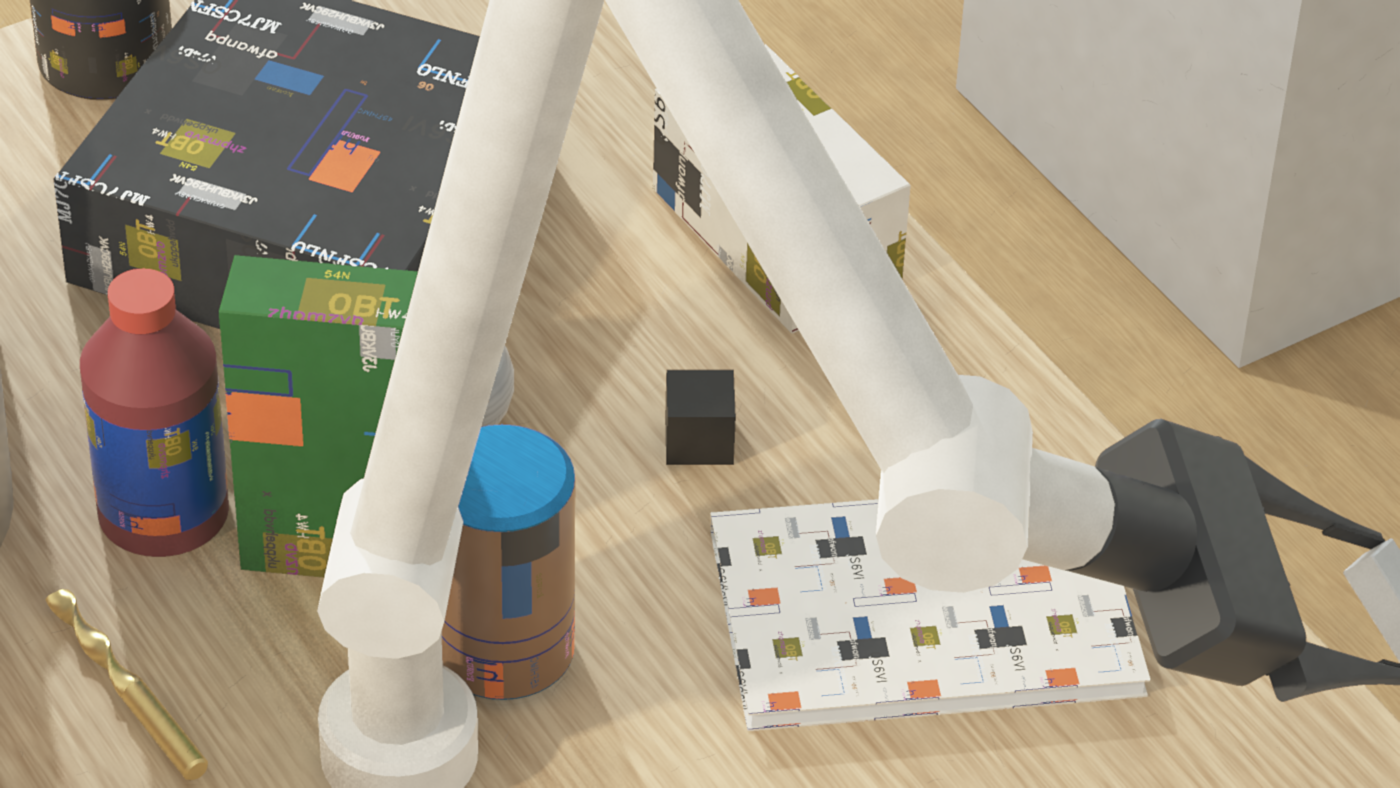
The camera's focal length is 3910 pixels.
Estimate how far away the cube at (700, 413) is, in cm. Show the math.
Actual size: about 4.7 cm
Edges: (700, 369), (700, 464)
Size in the image = 464 - 369 = 95 px
Distance = focal length * actual size / size in the image = 3910 * 4.7 / 95 = 193.4 cm
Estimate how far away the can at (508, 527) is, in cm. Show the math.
Actual size: about 13.2 cm
Edges: (508, 425), (508, 699)
Size in the image = 699 - 425 = 274 px
Distance = focal length * actual size / size in the image = 3910 * 13.2 / 274 = 188.4 cm
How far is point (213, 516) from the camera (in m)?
1.870
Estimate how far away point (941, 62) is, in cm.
358.0
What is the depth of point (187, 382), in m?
1.804
